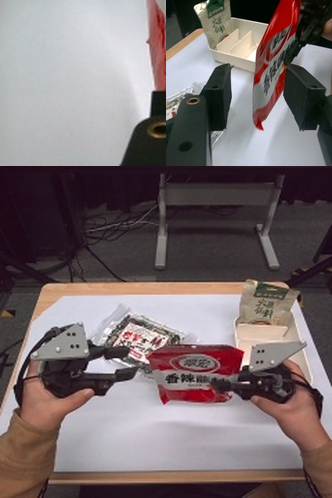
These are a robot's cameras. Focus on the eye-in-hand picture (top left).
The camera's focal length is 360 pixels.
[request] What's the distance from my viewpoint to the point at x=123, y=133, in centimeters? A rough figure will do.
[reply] The point at x=123, y=133 lies at roughly 25 centimeters from the camera.
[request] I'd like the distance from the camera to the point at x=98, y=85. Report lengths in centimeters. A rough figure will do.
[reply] The z-distance from the camera to the point at x=98, y=85 is 28 centimeters.
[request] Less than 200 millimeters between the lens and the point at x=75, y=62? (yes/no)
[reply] no
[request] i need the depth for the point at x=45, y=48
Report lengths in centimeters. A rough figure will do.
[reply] In camera coordinates, the point at x=45, y=48 has a depth of 31 centimeters.
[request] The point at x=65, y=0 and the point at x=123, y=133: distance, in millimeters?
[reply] The straight-line distance between the point at x=65, y=0 and the point at x=123, y=133 is 149 millimeters.
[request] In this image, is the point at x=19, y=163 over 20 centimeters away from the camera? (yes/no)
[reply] yes
